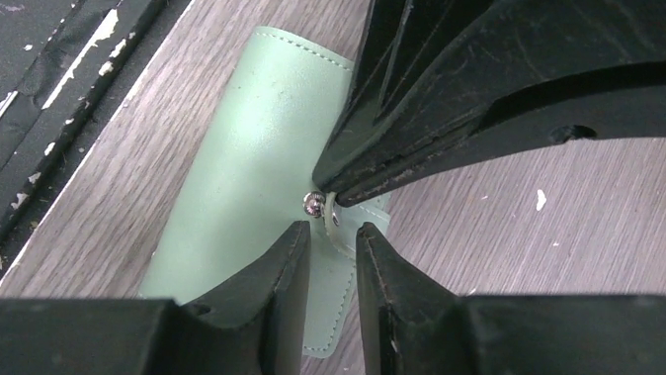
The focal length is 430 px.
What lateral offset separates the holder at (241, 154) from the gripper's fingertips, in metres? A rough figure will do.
left by 0.03
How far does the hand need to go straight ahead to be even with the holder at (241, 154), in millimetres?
20
